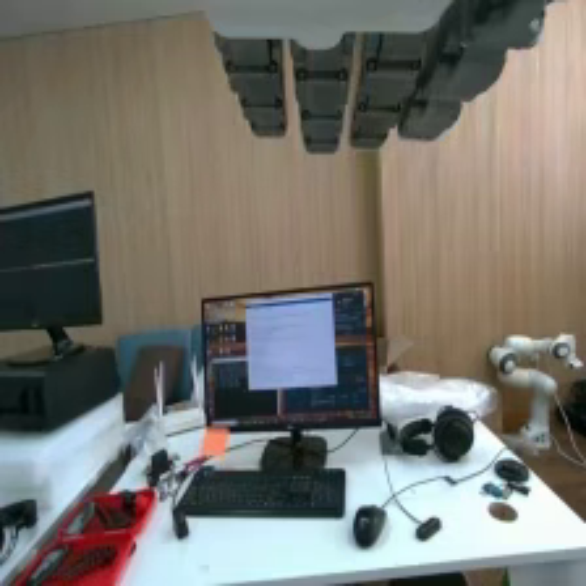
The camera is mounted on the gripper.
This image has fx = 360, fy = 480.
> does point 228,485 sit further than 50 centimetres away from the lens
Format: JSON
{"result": true}
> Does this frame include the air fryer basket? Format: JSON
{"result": false}
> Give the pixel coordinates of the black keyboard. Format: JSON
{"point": [262, 493]}
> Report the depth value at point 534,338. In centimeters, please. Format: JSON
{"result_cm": 261.3}
